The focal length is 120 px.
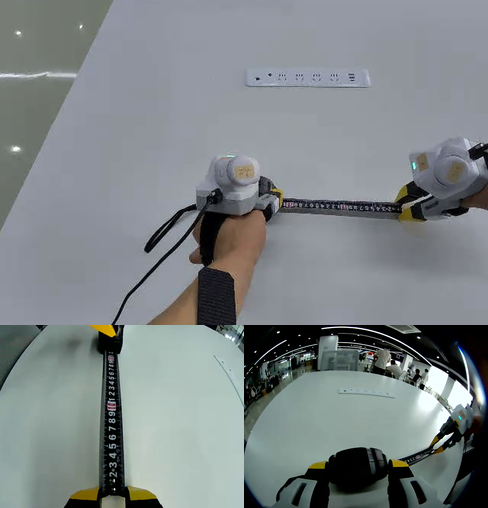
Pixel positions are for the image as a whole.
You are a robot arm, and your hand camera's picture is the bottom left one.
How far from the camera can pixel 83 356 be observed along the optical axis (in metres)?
0.216

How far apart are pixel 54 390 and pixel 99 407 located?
84 mm

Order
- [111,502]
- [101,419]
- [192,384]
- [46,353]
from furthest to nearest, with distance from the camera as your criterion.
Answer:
1. [46,353]
2. [192,384]
3. [101,419]
4. [111,502]

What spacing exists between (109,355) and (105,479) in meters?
0.191

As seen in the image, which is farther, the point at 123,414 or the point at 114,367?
the point at 114,367

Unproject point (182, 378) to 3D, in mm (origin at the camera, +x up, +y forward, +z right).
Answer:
(74, 207, 114)

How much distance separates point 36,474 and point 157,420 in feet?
0.576

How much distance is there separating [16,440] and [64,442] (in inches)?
3.44

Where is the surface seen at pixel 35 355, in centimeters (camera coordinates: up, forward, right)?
(16.0, 22.7, -20.7)

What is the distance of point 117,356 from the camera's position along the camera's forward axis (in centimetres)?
20.6

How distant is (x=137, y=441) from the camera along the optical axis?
0.148 m

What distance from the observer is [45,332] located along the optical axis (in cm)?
29.6

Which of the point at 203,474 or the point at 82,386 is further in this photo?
the point at 82,386

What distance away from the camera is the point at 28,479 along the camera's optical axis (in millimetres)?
113

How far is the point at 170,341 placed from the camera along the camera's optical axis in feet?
0.894

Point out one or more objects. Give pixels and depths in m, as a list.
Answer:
- black blade (110,419): 0.137 m

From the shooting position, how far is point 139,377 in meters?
0.195

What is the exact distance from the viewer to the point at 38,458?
128 mm
